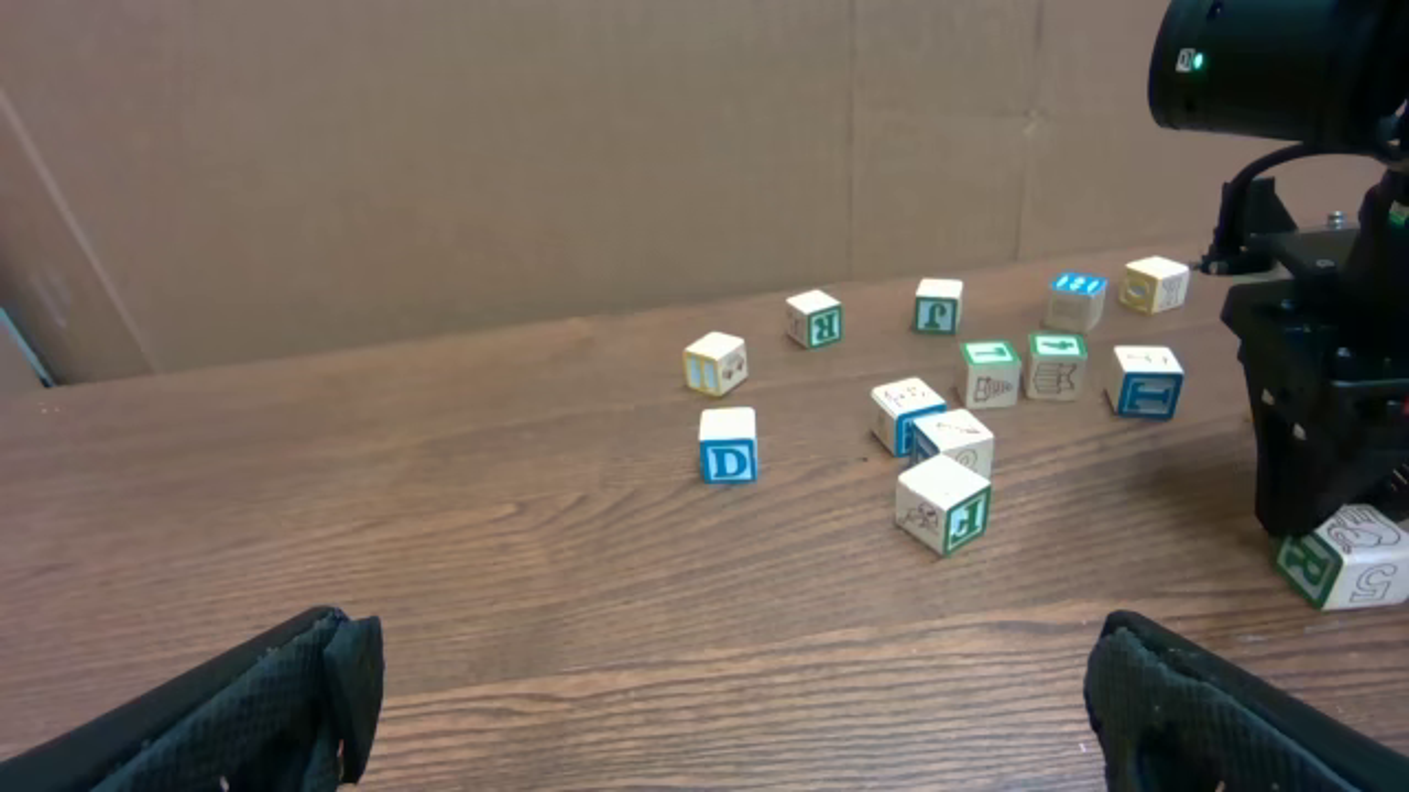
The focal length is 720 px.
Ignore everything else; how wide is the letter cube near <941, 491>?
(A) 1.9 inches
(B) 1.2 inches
(A) 1.9 inches
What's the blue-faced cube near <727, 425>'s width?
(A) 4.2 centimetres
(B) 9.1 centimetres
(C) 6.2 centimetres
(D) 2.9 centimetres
(D) 2.9 centimetres
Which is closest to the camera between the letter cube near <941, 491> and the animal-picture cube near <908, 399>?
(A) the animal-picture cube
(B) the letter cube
(B) the letter cube
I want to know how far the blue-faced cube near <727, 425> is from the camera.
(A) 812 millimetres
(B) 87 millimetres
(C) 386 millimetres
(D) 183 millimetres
(C) 386 millimetres
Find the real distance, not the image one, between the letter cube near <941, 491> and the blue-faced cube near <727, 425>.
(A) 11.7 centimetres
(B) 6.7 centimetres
(A) 11.7 centimetres
